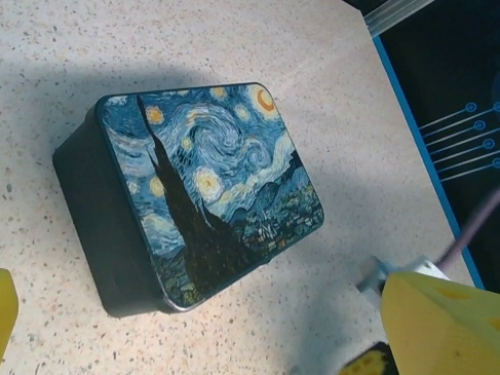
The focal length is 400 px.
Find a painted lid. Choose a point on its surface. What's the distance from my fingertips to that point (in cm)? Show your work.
Where the fingertips would meet: at (197, 291), depth ≈ 9.3 cm
Painted lid: at (220, 190), depth ≈ 26.0 cm
Ahead = object depth - fingertip depth = 26.0 - 9.3 = 16.7 cm
Right of the fingertips ≈ 1.7 cm
Down from the fingertips ≈ -0.4 cm
Total distance = sqrt(ahead^2 + right^2 + down^2) = sqrt(16.7^2 + 1.7^2 + (-0.4)^2) = 16.8 cm
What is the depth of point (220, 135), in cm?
28.1
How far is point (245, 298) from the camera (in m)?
0.336
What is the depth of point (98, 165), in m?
0.231
